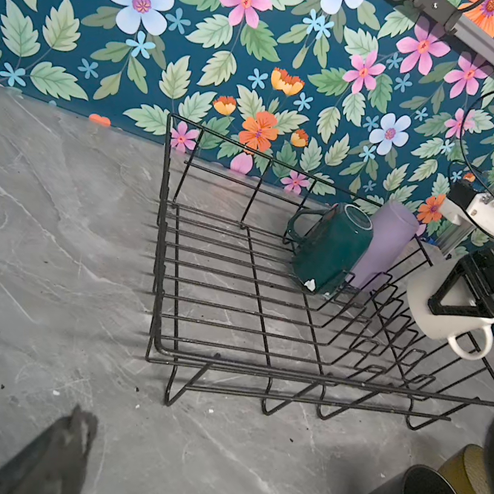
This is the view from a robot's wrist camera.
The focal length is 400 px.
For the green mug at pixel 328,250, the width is 11 cm.
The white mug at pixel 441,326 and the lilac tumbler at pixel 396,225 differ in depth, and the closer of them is the white mug.
